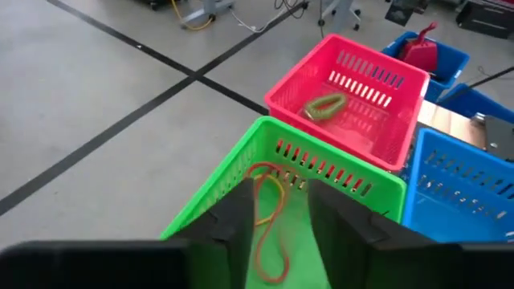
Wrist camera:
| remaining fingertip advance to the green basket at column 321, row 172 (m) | 0.082 |
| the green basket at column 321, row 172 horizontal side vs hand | right |
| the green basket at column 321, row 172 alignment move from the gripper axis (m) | right 0.037, down 0.030 |
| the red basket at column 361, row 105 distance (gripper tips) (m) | 0.237 |
